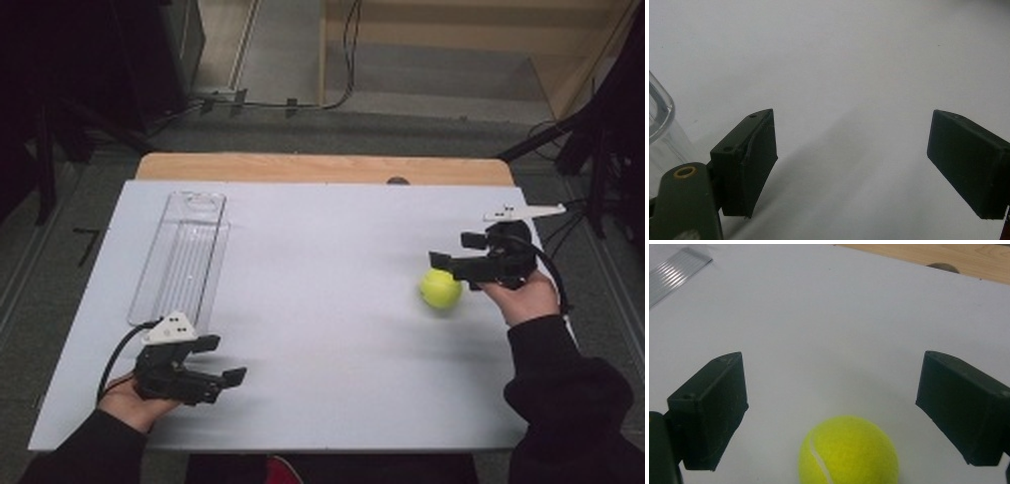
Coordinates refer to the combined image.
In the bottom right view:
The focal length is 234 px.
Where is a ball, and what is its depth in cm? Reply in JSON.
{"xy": [850, 459], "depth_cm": 13.1}
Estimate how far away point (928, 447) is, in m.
0.185
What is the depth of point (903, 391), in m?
0.213
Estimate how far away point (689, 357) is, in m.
0.286
